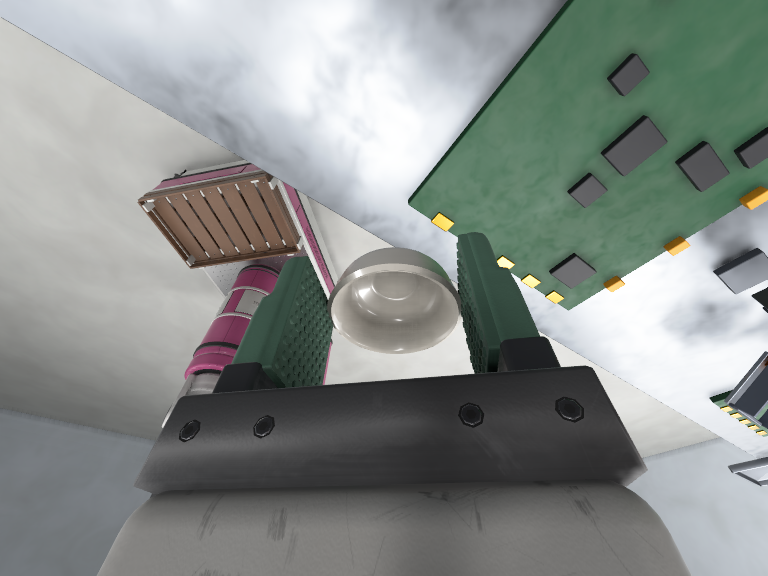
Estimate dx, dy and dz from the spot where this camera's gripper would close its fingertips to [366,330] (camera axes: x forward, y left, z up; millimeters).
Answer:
(24, 11, -25)

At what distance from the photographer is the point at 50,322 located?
6.789ft

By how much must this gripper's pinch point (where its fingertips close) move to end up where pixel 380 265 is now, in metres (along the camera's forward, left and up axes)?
(-0.015, 0.003, 0.005)

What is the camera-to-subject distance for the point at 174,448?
0.213 ft

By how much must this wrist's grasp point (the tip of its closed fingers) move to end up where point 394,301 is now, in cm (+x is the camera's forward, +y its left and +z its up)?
(2.8, -0.4, -1.1)

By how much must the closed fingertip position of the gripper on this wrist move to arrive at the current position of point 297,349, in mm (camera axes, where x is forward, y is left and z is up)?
(-28, 31, -24)

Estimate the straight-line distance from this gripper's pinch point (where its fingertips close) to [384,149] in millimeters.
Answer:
381

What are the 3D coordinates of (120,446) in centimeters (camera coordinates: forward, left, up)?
(329.0, 285.4, -171.7)

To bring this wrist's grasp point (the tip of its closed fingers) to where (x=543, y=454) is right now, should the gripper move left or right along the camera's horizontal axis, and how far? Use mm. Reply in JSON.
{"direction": "right", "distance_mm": 25}

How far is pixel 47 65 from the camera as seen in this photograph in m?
1.088

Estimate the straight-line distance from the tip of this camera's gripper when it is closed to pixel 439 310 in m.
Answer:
0.034

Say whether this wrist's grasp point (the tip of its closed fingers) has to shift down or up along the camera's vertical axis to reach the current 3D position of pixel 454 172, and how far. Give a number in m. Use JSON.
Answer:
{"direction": "up", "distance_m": 0.171}

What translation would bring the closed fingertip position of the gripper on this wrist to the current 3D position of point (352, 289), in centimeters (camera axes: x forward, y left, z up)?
(1.7, 1.7, -0.4)

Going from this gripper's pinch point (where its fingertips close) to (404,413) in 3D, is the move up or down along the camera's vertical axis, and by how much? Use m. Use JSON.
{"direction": "down", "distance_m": 0.029}

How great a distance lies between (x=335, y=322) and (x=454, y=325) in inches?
2.14

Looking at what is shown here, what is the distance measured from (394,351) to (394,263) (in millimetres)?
57

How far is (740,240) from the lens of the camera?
0.553 m

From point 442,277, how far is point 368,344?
0.183 feet

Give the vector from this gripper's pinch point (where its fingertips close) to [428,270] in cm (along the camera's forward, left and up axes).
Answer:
(-1.4, -1.5, 0.3)

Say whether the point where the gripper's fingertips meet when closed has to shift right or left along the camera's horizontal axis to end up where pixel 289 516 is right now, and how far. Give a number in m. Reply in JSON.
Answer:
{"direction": "left", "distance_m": 0.018}
